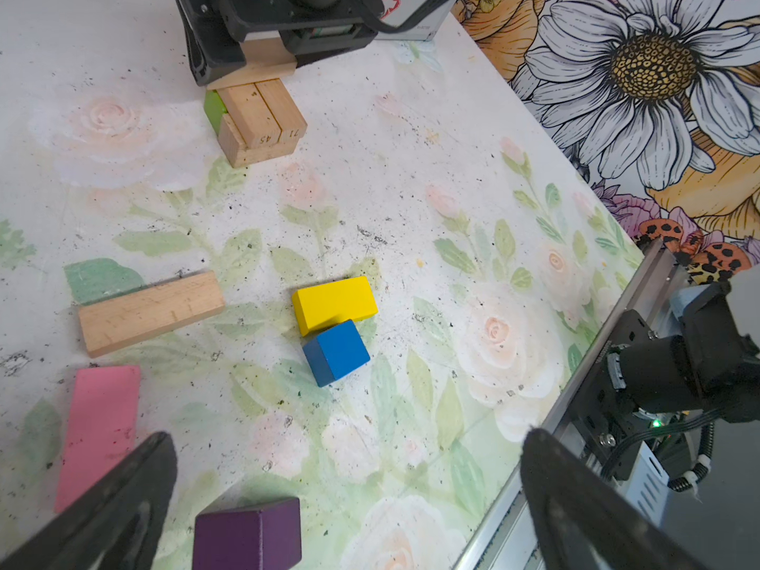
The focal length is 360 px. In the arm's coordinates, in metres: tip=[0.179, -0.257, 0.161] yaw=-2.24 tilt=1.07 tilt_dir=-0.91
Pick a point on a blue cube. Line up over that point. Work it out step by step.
Blue cube: pixel (336, 350)
Spot straight below the gripper: (245, 473)
Offset right in the image ≈ 0.043 m
Offset up in the image ≈ 0.065 m
Image right, in the arm's axes = (cos(yaw), sin(yaw)) = (cos(-2.24), sin(-2.24)) = (-0.620, -0.784)
Image up, in the arm's axes = (-sin(yaw), cos(yaw)) = (0.784, -0.620)
Move = offset right × image right + offset up × image up = 0.043 × (-0.620, -0.784) + 0.065 × (0.784, -0.620) = (0.024, -0.074) m
New position = tip + move = (0.179, -0.257) + (0.024, -0.074) = (0.203, -0.331) m
Distance to move = √(0.024² + (-0.074)²) = 0.078 m
Already lined up (within 0.02 m)? 0.078 ≥ 0.02, so no
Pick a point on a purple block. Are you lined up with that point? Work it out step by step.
Purple block: pixel (248, 539)
Spot straight below the gripper: (245, 473)
Offset right in the image ≈ 0.000 m
Offset up in the image ≈ -0.026 m
Image right, in the arm's axes = (cos(yaw), sin(yaw)) = (cos(-2.24), sin(-2.24)) = (-0.620, -0.784)
Image up, in the arm's axes = (-sin(yaw), cos(yaw)) = (0.784, -0.620)
Move = offset right × image right + offset up × image up = 0.000 × (-0.620, -0.784) + (-0.026) × (0.784, -0.620) = (-0.020, 0.016) m
New position = tip + move = (0.179, -0.257) + (-0.020, 0.016) = (0.159, -0.241) m
Distance to move = √((-0.020)² + 0.016²) = 0.026 m
Lined up (within 0.02 m)? 0.026 ≥ 0.02, so no
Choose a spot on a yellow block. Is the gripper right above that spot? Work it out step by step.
Yellow block: pixel (333, 304)
Spot straight below the gripper: (245, 473)
Offset right in the image ≈ 0.045 m
Offset up in the image ≈ 0.101 m
Image right, in the arm's axes = (cos(yaw), sin(yaw)) = (cos(-2.24), sin(-2.24)) = (-0.620, -0.784)
Image up, in the arm's axes = (-sin(yaw), cos(yaw)) = (0.784, -0.620)
Move = offset right × image right + offset up × image up = 0.045 × (-0.620, -0.784) + 0.101 × (0.784, -0.620) = (0.051, -0.098) m
New position = tip + move = (0.179, -0.257) + (0.051, -0.098) = (0.230, -0.355) m
Distance to move = √(0.051² + (-0.098)²) = 0.110 m
Lined up (within 0.02 m)? 0.110 ≥ 0.02, so no
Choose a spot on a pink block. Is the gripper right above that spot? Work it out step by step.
Pink block: pixel (98, 434)
Spot straight below the gripper: (245, 473)
Offset right in the image ≈ -0.077 m
Offset up in the image ≈ 0.015 m
Image right, in the arm's axes = (cos(yaw), sin(yaw)) = (cos(-2.24), sin(-2.24)) = (-0.620, -0.784)
Image up, in the arm's axes = (-sin(yaw), cos(yaw)) = (0.784, -0.620)
Move = offset right × image right + offset up × image up = -0.077 × (-0.620, -0.784) + 0.015 × (0.784, -0.620) = (0.059, 0.051) m
New position = tip + move = (0.179, -0.257) + (0.059, 0.051) = (0.238, -0.206) m
Distance to move = √(0.059² + 0.051²) = 0.078 m
Lined up (within 0.02 m)? 0.078 ≥ 0.02, so no
